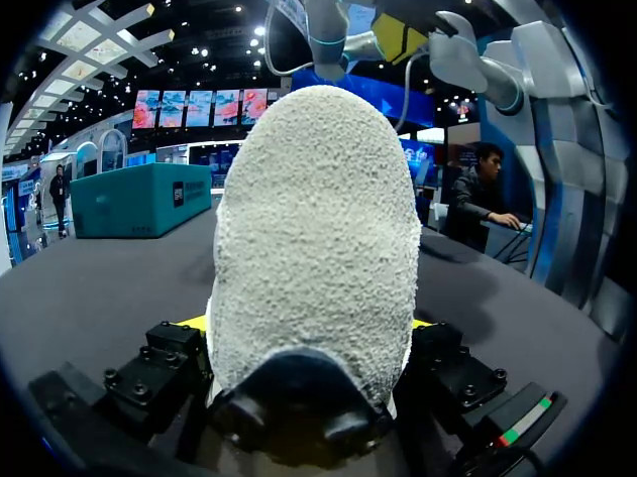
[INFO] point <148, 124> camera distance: 139.2 in
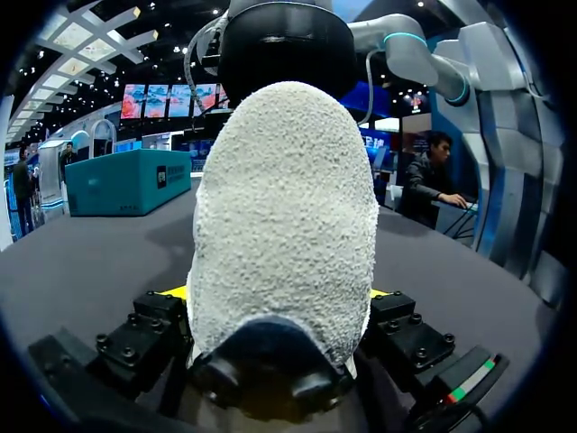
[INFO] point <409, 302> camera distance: 2.4 in
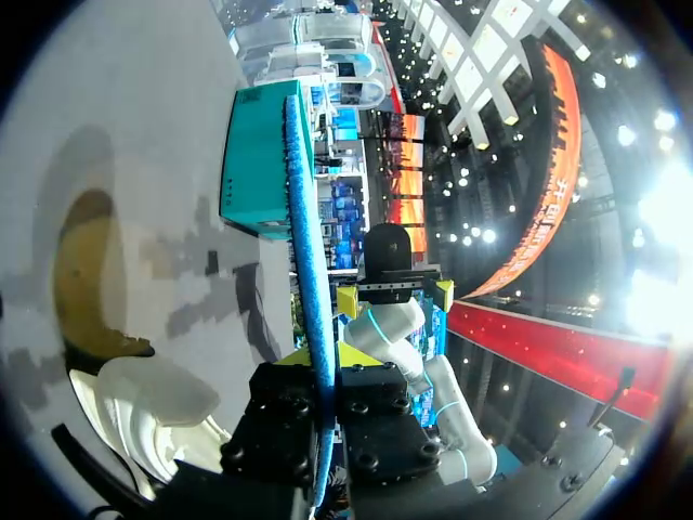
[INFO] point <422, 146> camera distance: 255.5 in
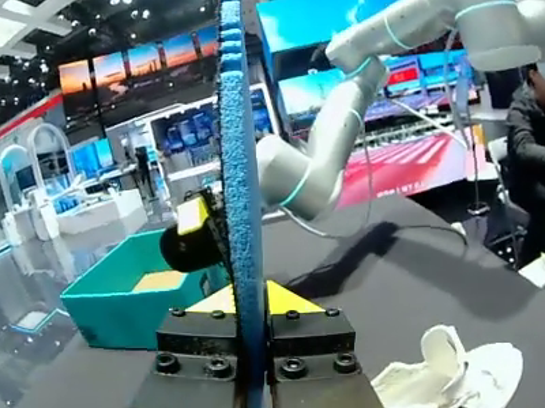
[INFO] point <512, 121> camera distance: 39.7 in
